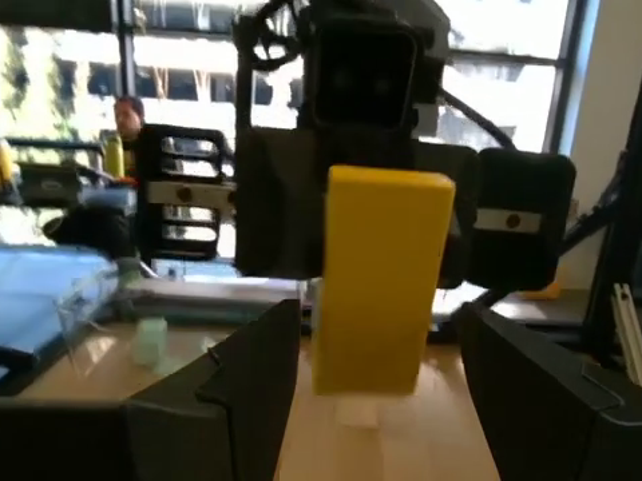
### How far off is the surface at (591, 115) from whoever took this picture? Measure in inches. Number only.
112.6

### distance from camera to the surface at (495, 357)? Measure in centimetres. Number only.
8.2

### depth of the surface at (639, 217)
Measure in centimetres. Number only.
57.8

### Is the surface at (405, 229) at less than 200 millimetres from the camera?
yes

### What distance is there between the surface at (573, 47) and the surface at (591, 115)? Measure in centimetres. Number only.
54.4

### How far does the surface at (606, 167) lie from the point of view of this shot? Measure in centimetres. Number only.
289.0

